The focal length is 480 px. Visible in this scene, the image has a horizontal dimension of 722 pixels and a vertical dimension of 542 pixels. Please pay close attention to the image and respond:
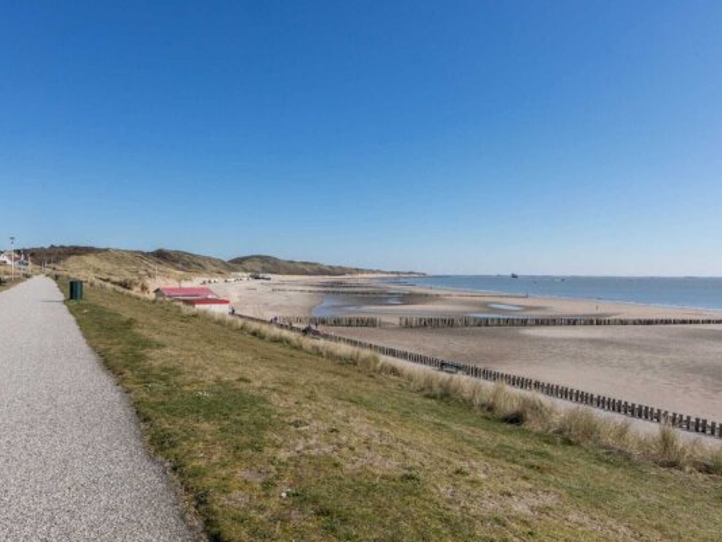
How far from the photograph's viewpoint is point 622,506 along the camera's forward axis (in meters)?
7.35

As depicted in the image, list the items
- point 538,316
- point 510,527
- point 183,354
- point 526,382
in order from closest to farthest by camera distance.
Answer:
1. point 510,527
2. point 183,354
3. point 526,382
4. point 538,316

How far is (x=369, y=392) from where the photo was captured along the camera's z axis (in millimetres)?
14870

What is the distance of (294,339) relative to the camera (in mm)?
26718

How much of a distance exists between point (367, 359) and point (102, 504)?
17006 mm

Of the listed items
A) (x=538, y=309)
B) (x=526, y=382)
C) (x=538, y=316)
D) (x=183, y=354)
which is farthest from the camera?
(x=538, y=309)

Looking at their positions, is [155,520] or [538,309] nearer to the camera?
[155,520]

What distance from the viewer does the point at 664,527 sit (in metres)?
6.70

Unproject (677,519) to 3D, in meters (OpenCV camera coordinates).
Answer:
(4.78, 3.76, 7.21)

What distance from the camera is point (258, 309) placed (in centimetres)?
6392

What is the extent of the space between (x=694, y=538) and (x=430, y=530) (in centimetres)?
411

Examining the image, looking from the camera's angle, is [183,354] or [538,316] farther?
[538,316]

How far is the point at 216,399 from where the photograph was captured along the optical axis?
991 cm

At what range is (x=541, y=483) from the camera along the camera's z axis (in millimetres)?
7773

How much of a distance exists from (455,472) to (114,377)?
326 inches

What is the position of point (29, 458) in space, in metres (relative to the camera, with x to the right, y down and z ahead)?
(-4.40, 2.49, 6.44)

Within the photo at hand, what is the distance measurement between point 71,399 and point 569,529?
8952mm

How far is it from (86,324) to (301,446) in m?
16.4

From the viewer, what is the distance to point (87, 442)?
714cm

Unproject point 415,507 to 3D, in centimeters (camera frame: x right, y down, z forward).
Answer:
(65, 283, 575)

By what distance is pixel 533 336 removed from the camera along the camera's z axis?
43.4 meters

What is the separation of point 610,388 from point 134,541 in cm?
2444

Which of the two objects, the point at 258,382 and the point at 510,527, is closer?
the point at 510,527
